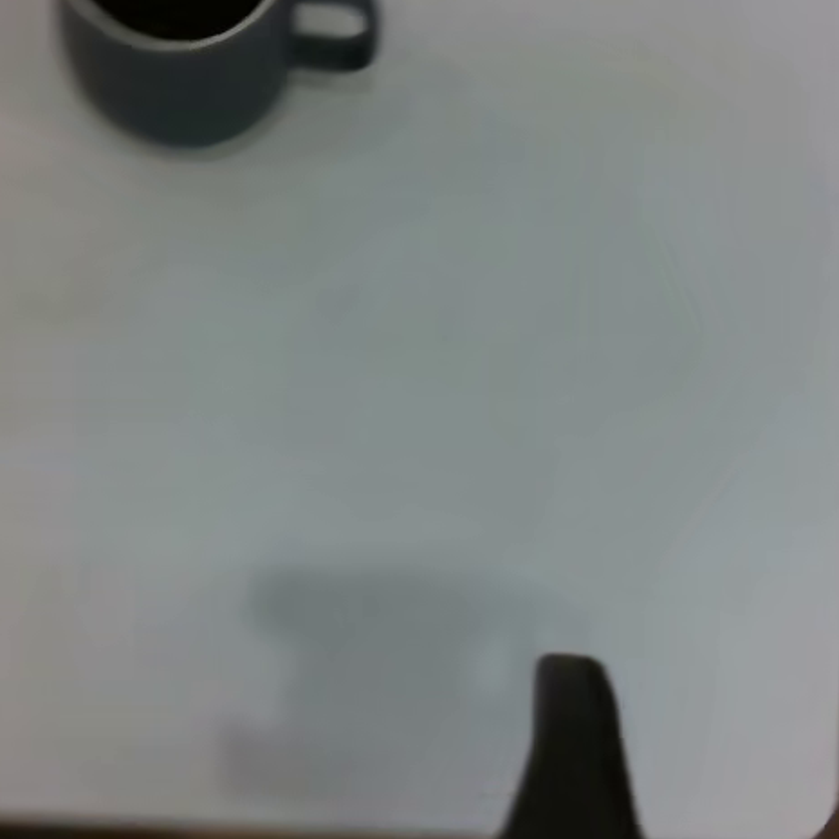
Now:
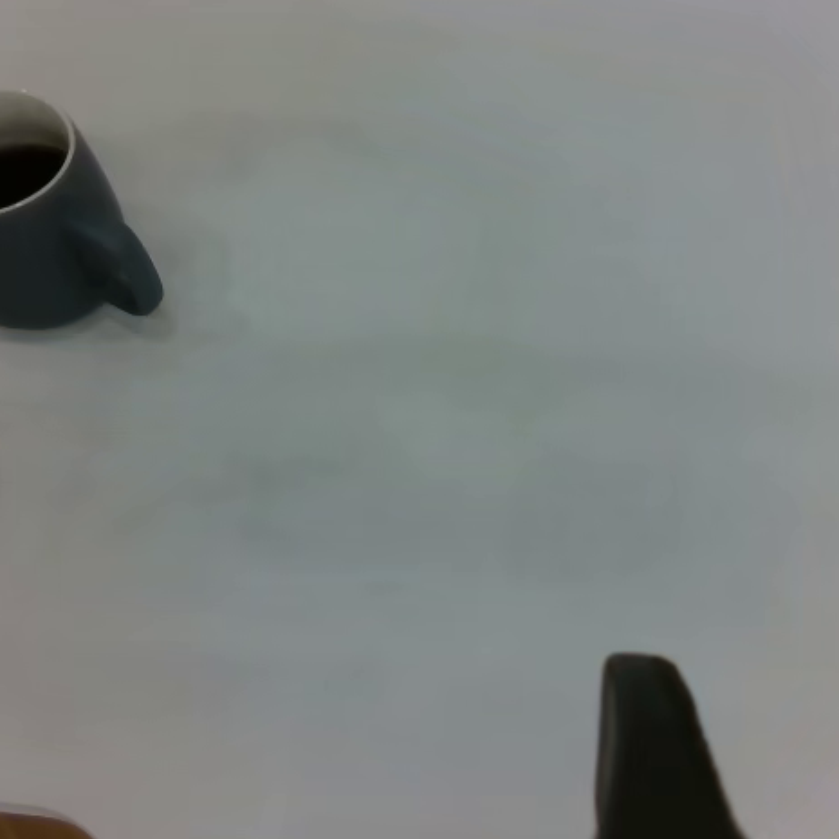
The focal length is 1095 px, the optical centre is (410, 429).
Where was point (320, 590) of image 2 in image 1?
[61, 455]
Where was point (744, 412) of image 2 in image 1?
[546, 259]
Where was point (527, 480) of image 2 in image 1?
[304, 332]
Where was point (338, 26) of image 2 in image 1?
out of view
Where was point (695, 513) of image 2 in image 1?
[479, 376]
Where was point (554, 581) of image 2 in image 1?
[324, 450]
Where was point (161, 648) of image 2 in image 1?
out of view
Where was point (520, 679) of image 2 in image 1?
[278, 556]
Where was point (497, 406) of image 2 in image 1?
[275, 237]
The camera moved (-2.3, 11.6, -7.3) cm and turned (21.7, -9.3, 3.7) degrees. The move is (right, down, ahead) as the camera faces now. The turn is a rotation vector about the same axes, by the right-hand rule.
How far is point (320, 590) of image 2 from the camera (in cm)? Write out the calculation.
Match in image 1: (61, 455)
Lens distortion: small
Without the rotation = (61, 455) rotated by (-21.7, 9.3, -3.7) degrees = (245, 905)
Shift in y = 905 - 590 = 315 px
Pixels from centre = 905 - 429 = 476 px
Depth = (focal length * move down - pixels from centre * move ahead) / shift = (1095 * 11.6 - 476 * (-7.3)) / 315 = (12702 - (-3474.8)) / 315 = 16176.8 / 315 = 51.4 cm
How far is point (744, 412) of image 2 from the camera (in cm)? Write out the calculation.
Match in image 1: (546, 259)
Lens distortion: small
Without the rotation = (546, 259) rotated by (-21.7, 9.3, -3.7) degrees = (739, 666)
Shift in y = 666 - 412 = 254 px
Pixels from centre = 666 - 429 = 237 px
Depth = (focal length * move down - pixels from centre * move ahead) / shift = (1095 * 11.6 - 237 * (-7.3)) / 254 = (12702 - (-1730.1)) / 254 = 14432.1 / 254 = 56.8 cm
